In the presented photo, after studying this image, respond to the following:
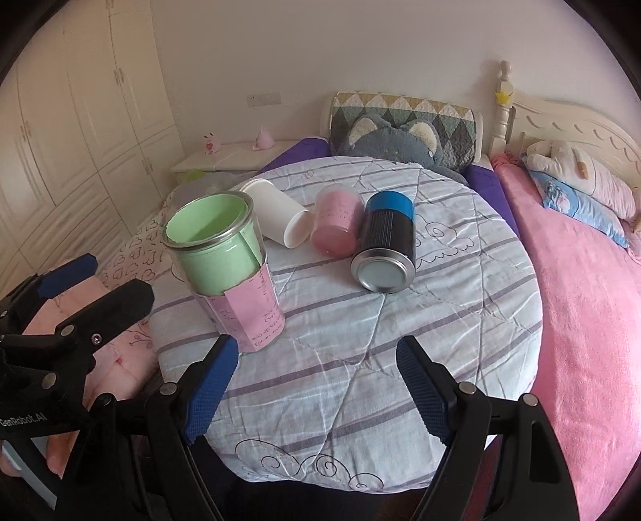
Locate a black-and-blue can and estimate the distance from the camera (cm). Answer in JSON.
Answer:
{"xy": [386, 245], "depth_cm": 21.9}

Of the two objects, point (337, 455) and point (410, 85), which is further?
point (410, 85)

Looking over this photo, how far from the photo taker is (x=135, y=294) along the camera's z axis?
0.299ft

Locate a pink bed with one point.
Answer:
[593, 301]

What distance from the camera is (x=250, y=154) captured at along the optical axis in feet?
4.207

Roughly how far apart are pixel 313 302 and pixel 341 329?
1.73 inches

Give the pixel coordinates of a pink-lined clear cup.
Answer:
(336, 223)

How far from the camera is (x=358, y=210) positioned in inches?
11.26

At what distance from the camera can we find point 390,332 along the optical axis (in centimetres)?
22.1

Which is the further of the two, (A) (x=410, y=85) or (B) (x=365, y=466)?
(A) (x=410, y=85)

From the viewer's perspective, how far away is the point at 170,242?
136mm

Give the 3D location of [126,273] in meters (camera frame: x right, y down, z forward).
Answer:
(-0.977, -0.002, 0.996)

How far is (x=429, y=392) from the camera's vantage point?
7.5 cm

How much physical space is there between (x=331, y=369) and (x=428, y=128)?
0.998m

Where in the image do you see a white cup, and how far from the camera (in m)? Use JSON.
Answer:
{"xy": [278, 219], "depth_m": 0.288}

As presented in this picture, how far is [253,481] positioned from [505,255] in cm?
42.6

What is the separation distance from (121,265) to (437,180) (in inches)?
57.63

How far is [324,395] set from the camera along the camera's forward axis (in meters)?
0.187

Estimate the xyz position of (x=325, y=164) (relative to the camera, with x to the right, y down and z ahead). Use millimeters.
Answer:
(20, -234, 489)

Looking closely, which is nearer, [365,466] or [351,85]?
[365,466]

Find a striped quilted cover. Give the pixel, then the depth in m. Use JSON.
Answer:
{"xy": [400, 321], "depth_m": 0.228}

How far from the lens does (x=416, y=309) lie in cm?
23.4
